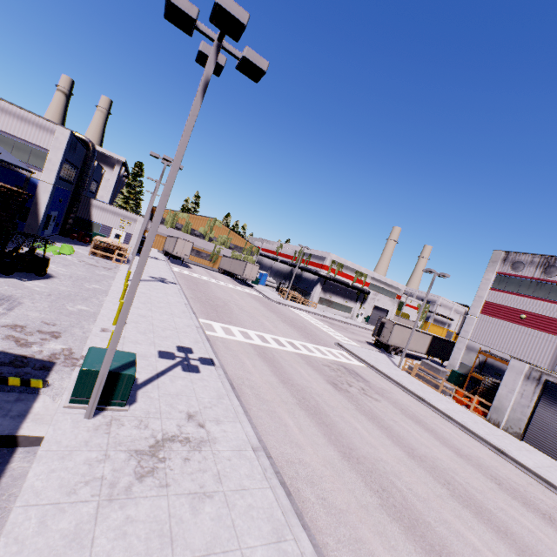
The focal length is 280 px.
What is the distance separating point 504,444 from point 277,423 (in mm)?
15353

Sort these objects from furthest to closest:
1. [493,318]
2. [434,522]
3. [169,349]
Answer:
1. [493,318]
2. [169,349]
3. [434,522]

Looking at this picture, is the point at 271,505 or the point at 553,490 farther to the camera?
the point at 553,490

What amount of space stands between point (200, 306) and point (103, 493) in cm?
1838

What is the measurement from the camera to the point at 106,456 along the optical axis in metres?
6.13

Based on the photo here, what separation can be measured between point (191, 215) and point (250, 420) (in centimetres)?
5367

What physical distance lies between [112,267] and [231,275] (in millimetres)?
35347

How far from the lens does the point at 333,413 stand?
12844 mm

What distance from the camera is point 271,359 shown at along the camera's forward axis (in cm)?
1689

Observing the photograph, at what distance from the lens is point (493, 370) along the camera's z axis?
89.3ft

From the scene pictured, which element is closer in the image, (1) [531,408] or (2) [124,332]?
(2) [124,332]

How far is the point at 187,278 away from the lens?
34.7 m

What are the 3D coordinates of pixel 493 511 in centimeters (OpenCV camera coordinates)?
(766, 827, 990)

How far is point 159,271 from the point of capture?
30844 mm

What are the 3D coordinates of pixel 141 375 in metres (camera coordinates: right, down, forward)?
(-4.78, 3.38, 9.71)

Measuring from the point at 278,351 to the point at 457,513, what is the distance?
11975mm

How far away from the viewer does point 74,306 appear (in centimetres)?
1371

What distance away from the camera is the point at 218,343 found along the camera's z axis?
1636cm

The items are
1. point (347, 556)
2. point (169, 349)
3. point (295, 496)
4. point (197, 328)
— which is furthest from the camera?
point (197, 328)

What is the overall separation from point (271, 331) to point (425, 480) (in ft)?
50.2

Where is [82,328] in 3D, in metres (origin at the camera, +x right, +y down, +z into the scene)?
(-8.32, 2.12, 11.81)

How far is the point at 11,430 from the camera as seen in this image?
20.3 ft

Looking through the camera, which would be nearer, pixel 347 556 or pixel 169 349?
pixel 347 556
